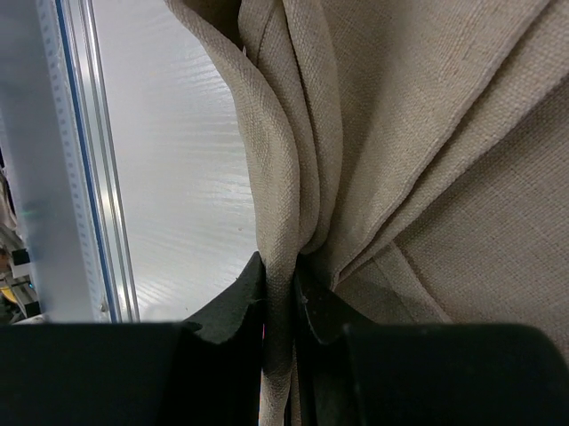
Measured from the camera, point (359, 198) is 12 centimetres away.
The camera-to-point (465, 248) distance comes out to 10 centimetres.
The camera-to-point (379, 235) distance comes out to 12 centimetres.
